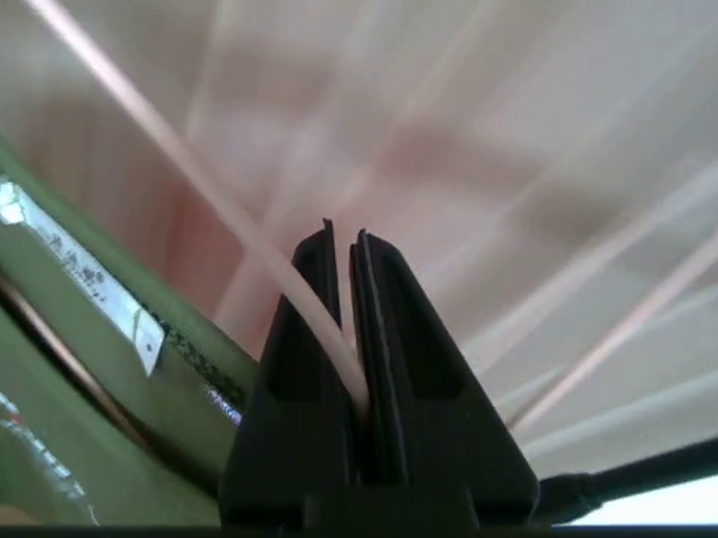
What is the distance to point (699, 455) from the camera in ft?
0.999

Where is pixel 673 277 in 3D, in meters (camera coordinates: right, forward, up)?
(0.440, 0.721, -0.011)

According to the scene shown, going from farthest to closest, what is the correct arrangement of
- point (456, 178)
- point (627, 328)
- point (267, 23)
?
point (627, 328) > point (456, 178) > point (267, 23)

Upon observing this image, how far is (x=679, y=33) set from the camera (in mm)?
426

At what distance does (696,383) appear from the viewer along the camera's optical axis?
2.789 feet

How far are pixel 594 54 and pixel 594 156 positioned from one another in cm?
13.6

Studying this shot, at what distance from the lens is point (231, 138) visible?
493mm

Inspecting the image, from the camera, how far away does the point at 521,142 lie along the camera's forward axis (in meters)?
0.516

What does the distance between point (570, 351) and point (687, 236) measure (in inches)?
11.23

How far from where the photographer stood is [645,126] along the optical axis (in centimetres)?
51.8

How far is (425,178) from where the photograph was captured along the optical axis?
55.3 cm

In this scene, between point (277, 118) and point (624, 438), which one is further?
point (624, 438)

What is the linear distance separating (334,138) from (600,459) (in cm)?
94.8

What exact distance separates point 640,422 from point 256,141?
2.930ft

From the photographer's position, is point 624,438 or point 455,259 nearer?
point 455,259

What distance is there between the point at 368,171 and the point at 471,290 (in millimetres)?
311

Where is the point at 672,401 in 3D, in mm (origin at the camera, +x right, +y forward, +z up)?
(543, 893, -231)

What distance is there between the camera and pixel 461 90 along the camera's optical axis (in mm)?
459

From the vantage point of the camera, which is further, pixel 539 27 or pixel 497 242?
pixel 497 242

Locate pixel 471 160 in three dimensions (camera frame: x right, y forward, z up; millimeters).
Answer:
(120, 533, 116)

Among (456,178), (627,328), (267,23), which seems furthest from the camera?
(627,328)

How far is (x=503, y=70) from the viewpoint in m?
0.444

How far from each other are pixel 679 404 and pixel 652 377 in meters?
0.102
